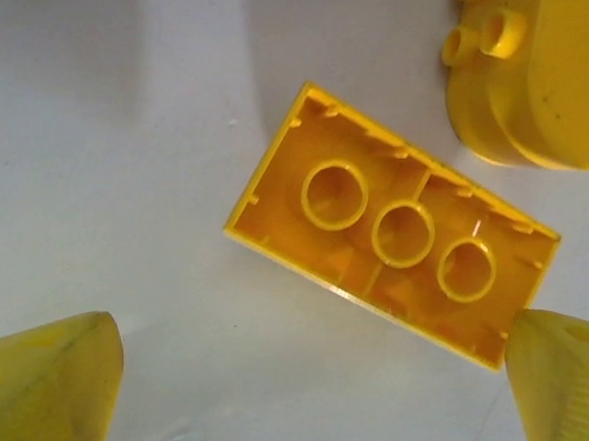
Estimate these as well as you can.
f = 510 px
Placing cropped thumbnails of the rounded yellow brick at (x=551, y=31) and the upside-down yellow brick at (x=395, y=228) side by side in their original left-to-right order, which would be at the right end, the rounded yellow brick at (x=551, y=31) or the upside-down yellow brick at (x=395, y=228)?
The rounded yellow brick
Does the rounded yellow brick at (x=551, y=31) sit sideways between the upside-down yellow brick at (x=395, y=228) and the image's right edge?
Yes
